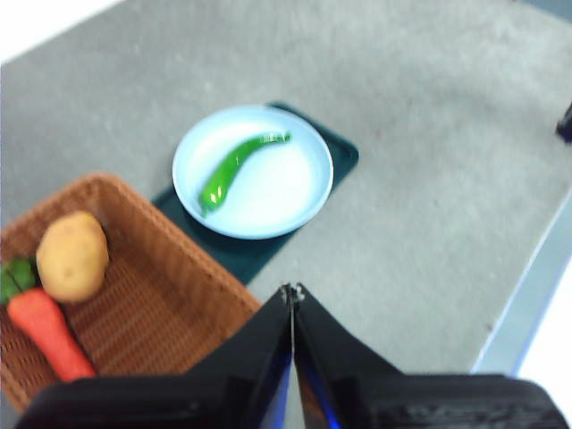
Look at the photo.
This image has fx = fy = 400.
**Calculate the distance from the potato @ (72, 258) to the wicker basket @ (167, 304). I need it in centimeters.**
10.2

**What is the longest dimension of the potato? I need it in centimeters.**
8.8

